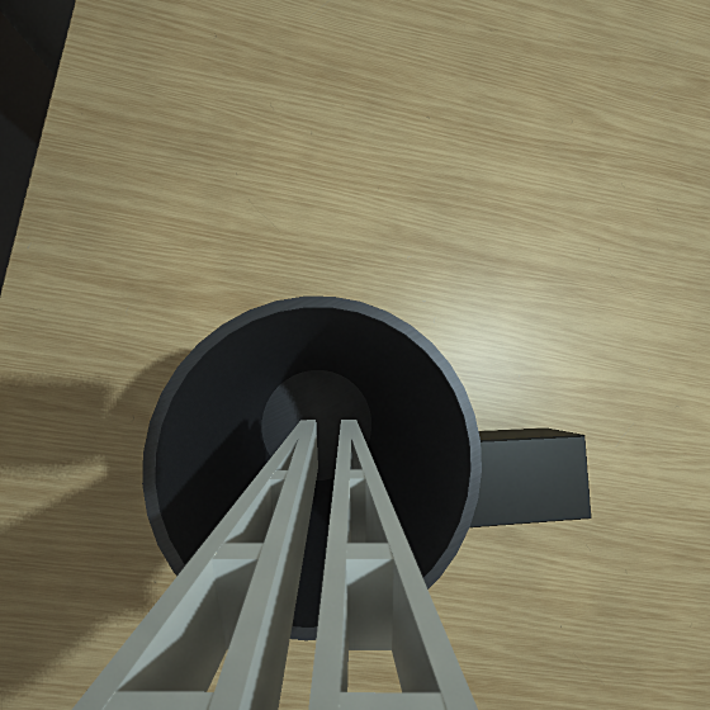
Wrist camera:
Q1. Tell me how far into the scene the cup at pixel (327, 384) sits, measured from the camera. Use cm.
A1. 19.0cm.

Q2. Which of the two, the surface at (656, 488) or the surface at (48, 545), is further from the camera?
A2. The surface at (656, 488).

Q3. Going by depth from the camera, is the surface at (694, 595) the nearer one relative to the box at pixel (531, 477)? (yes/no)
A3. No.

Q4. Checking: how far is the surface at (48, 545) from the cup at pixel (327, 384) (cm)?
A4. 14.8cm.

Q5. The surface at (684, 17) farther than the surface at (18, 438) by (cm)?
A5. 5.8cm.

